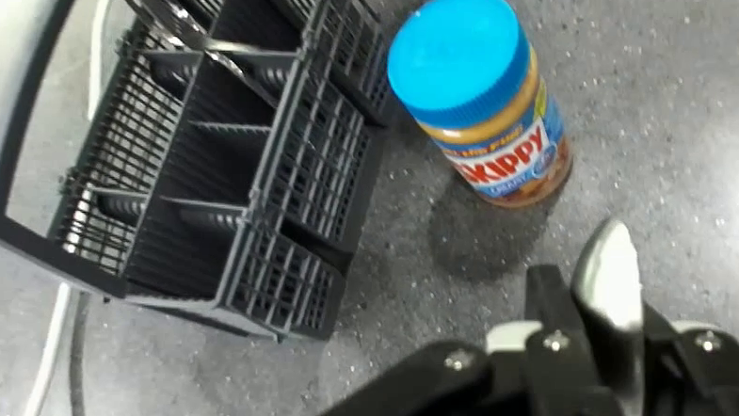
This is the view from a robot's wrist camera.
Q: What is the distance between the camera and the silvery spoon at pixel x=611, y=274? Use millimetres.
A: Roughly 150 mm from the viewpoint.
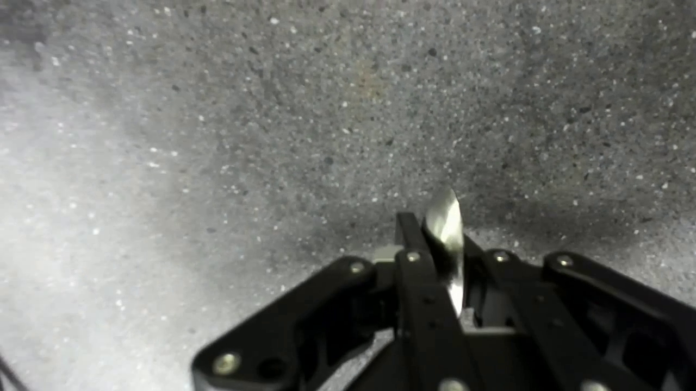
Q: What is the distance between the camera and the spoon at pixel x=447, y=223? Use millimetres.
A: Roughly 152 mm from the viewpoint.
